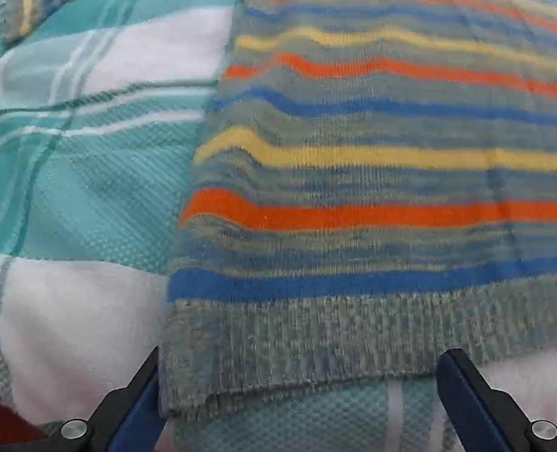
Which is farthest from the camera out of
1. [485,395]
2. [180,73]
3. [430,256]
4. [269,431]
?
[180,73]

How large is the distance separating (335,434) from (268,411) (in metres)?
0.02

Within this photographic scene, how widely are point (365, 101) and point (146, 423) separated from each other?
0.15 metres

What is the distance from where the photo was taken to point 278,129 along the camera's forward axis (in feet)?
0.52

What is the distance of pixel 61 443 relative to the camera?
6.4 centimetres

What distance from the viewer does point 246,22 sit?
19.9cm

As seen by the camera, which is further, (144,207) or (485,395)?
(144,207)

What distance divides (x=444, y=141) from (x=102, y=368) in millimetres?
169

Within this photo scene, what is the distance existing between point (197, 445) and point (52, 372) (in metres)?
0.07

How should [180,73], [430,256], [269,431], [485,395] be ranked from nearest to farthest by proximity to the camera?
[485,395] < [269,431] < [430,256] < [180,73]

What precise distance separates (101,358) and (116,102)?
0.13m

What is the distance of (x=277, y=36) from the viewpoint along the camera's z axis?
0.621ft

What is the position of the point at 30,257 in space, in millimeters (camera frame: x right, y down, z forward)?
(-105, 11, 133)

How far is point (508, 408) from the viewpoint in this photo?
7.1cm

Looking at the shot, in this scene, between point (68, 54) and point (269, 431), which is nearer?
point (269, 431)

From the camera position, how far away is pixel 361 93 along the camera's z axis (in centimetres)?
16.7

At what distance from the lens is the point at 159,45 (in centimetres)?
19.8

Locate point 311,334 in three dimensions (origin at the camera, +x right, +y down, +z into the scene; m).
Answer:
(0.010, 0.035, 0.116)

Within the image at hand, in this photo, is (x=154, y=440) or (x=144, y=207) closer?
(x=154, y=440)

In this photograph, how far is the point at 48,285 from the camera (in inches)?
5.02

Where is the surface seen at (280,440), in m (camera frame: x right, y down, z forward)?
(0.000, 0.067, 0.104)

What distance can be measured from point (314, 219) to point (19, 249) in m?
0.13

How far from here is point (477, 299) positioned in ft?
0.39
